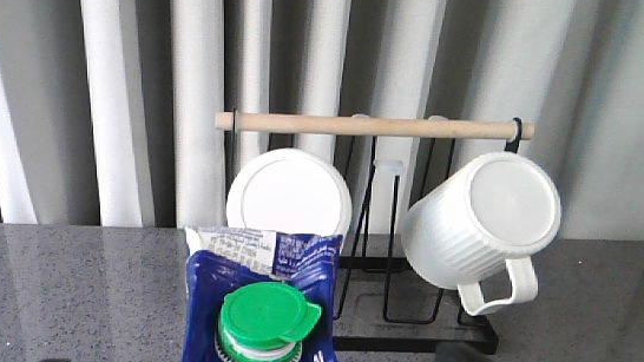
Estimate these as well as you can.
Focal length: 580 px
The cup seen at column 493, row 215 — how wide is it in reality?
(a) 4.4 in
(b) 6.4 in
(a) 4.4 in

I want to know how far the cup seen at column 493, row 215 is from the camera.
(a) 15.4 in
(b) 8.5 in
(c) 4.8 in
(a) 15.4 in

